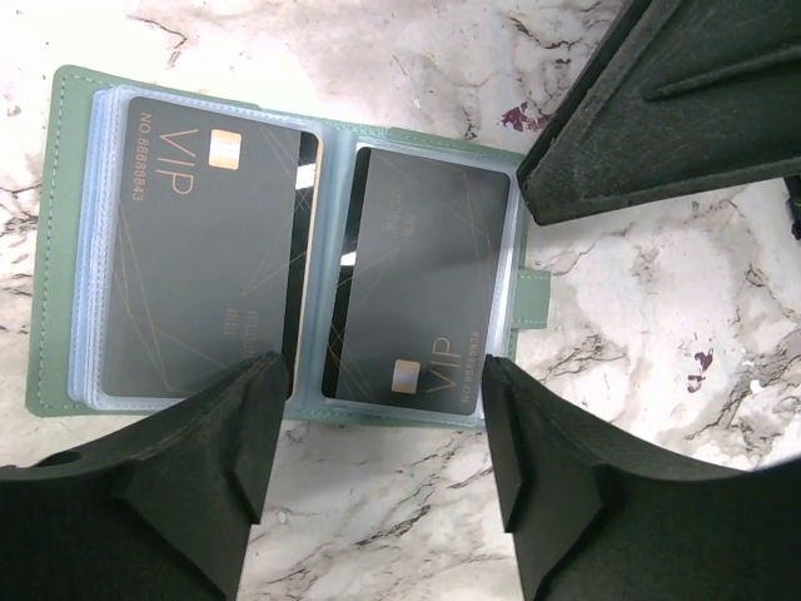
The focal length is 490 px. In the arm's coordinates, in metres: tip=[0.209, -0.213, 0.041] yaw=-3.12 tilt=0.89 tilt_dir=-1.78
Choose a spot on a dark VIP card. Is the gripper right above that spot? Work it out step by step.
Dark VIP card: pixel (421, 251)
Going straight down, the gripper lands at: (371, 362)
Offset right in the picture: about 0.017 m
Offset up in the picture: about 0.038 m
Picture right, in the arm's axes = (cos(yaw), sin(yaw)) = (cos(-3.12), sin(-3.12)) = (-1.000, -0.022)
Picture up, in the arm's axes = (-sin(yaw), cos(yaw)) = (0.022, -1.000)
Move = offset right * picture right + offset up * picture up = 0.017 * (-1.000, -0.022) + 0.038 * (0.022, -1.000) = (-0.016, -0.038) m
New position = tip + move = (0.209, -0.213) + (-0.016, -0.038) = (0.193, -0.251) m
Distance to move = sqrt((-0.016)^2 + (-0.038)^2) = 0.041 m
Lined up (within 0.02 m)? 0.041 >= 0.02, so no
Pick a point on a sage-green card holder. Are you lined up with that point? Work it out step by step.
Sage-green card holder: pixel (218, 232)
Going straight down, the gripper lands at: (371, 362)
Offset right in the picture: about -0.047 m
Offset up in the picture: about 0.042 m
Picture right, in the arm's axes = (cos(yaw), sin(yaw)) = (cos(-3.12), sin(-3.12)) = (-1.000, -0.022)
Picture up, in the arm's axes = (-sin(yaw), cos(yaw)) = (0.022, -1.000)
Move = offset right * picture right + offset up * picture up = -0.047 * (-1.000, -0.022) + 0.042 * (0.022, -1.000) = (0.048, -0.041) m
New position = tip + move = (0.209, -0.213) + (0.048, -0.041) = (0.257, -0.254) m
Distance to move = sqrt(0.048^2 + (-0.041)^2) = 0.063 m
Lined up (within 0.02 m)? 0.063 >= 0.02, so no
